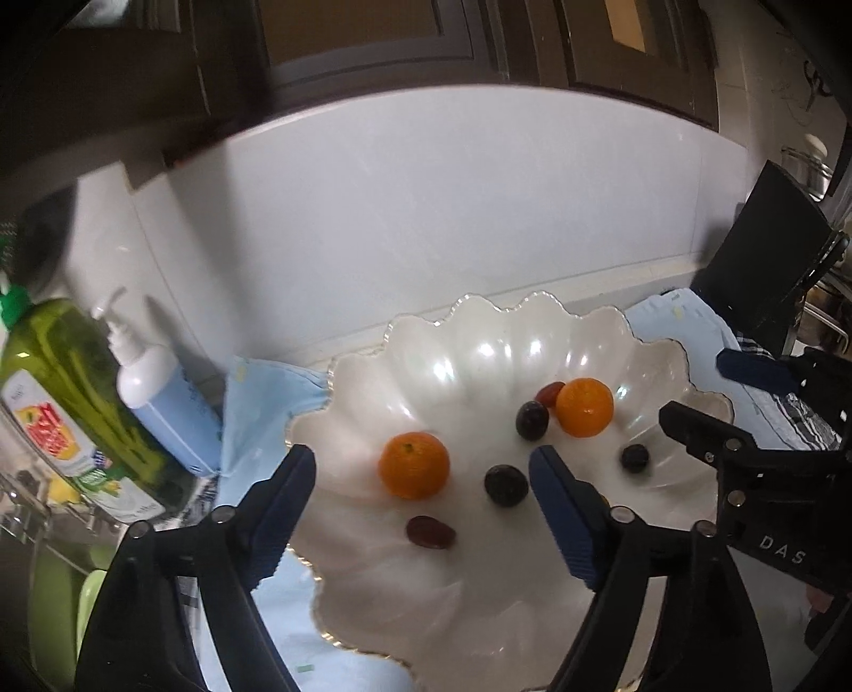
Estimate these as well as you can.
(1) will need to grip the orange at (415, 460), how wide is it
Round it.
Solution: 5 centimeters or so.
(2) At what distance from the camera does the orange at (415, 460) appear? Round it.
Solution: The depth is 20 centimeters.
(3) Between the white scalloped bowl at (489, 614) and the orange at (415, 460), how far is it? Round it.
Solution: Best guess: 11 centimeters.
